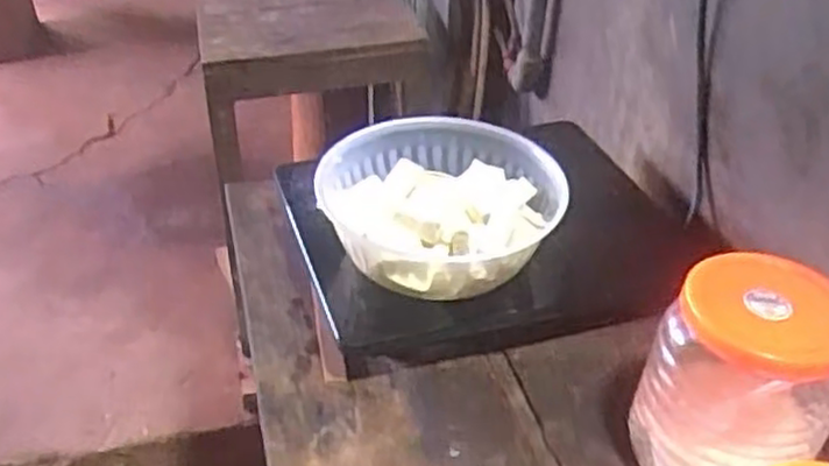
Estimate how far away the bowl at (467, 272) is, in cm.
72.4
